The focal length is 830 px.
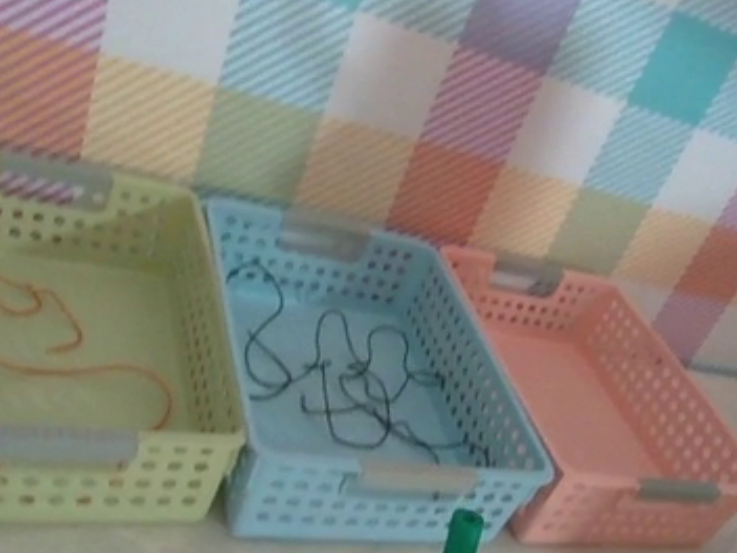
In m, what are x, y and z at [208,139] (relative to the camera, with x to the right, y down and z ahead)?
(-0.129, -0.110, 0.690)

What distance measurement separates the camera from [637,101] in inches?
29.63

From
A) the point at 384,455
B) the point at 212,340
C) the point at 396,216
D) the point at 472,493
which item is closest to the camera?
the point at 472,493

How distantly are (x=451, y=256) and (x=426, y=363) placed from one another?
0.11 metres

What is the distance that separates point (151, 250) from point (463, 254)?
0.906 feet

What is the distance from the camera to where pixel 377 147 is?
726mm

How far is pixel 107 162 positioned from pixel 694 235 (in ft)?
1.91

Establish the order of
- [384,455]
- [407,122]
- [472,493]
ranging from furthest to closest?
[407,122] → [384,455] → [472,493]

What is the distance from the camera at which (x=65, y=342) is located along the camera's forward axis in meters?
0.60

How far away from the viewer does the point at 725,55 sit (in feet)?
2.44

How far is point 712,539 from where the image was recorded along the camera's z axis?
0.67 meters

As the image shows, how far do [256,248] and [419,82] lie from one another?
0.19 m

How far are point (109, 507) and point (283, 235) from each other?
299 millimetres

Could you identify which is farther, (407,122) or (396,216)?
(396,216)

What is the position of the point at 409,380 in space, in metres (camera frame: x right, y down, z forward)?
(0.036, 0.089, 0.703)

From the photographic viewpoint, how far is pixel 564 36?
2.306 feet

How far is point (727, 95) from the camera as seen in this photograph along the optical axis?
768mm

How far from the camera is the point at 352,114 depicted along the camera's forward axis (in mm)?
704

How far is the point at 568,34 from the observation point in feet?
2.31

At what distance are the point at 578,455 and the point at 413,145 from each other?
307 millimetres

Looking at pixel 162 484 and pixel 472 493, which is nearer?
pixel 162 484

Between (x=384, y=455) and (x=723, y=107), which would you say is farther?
(x=723, y=107)

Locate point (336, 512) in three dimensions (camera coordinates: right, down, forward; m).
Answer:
(-0.020, 0.147, 0.504)
